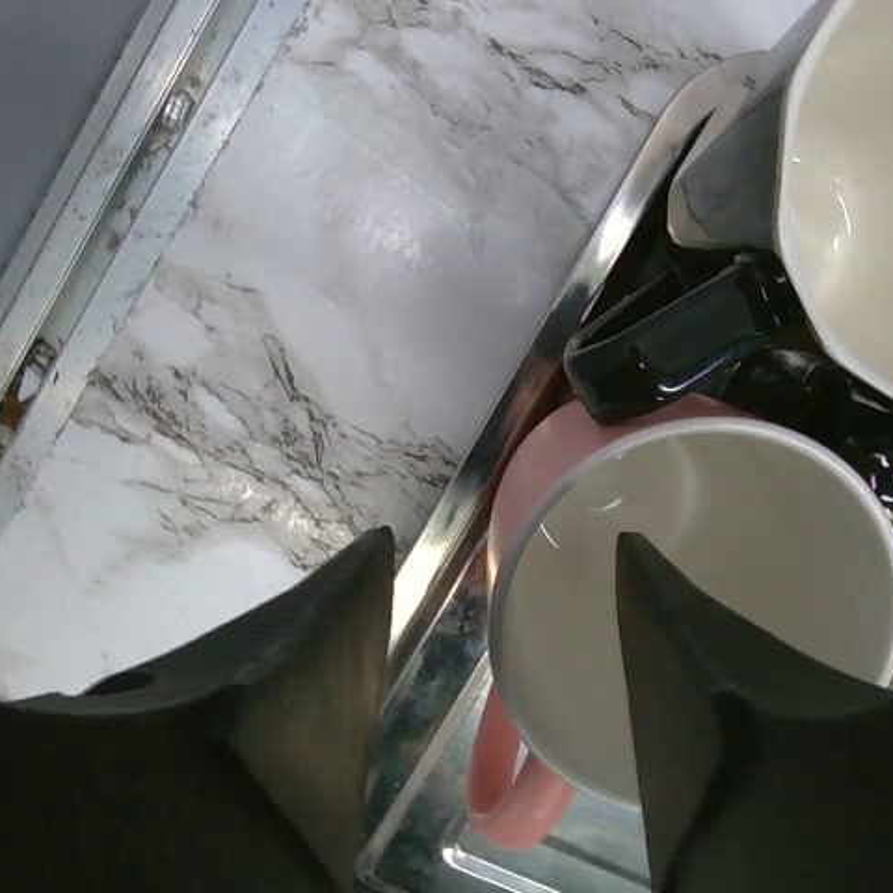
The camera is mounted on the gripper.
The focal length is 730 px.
<question>Claim one: the mug at column 769, row 521 sits left of the handle at column 518, row 810. Claim two: the mug at column 769, row 521 sits right of the handle at column 518, row 810. Which claim is true, the first claim or the second claim?</question>
<answer>The second claim.</answer>
<question>Suppose a robot must pull the mug at column 769, row 521, not push it, so it ends up further off-centre in the image. Which side of the mug at column 769, row 521 should the gripper hold, right or left?</question>
<answer>Right.</answer>
